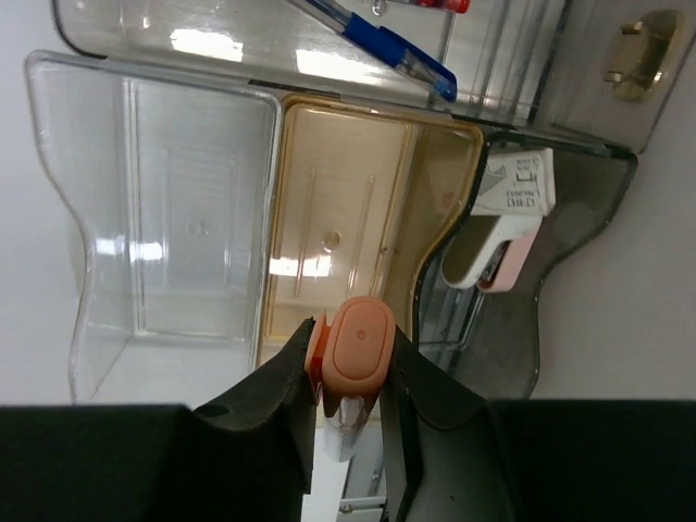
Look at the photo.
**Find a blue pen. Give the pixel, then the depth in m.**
(381,44), 0.192 meters

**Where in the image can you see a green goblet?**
This image doesn't seem to have a green goblet in it.

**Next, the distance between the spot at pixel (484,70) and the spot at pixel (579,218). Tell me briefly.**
Close to 0.090 meters.

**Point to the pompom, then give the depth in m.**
I can't spot any pompom.

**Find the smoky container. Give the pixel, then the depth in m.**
(489,326), 0.281 meters

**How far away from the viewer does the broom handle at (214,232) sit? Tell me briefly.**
There isn't a broom handle in this view.

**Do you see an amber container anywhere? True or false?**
true

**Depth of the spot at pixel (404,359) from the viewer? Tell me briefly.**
Close to 0.104 meters.

